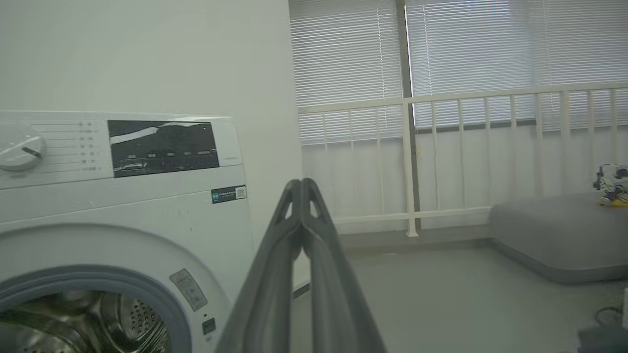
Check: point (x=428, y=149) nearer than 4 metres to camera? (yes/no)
Yes
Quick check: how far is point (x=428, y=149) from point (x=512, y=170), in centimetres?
About 62.8 centimetres, straight-line.
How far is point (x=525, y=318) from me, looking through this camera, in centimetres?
92.9 centimetres, roughly.
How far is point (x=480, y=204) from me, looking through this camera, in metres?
Looks like 1.812 metres.
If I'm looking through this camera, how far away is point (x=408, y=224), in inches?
About 75.6 inches from the camera.
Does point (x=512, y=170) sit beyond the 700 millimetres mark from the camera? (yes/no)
Yes
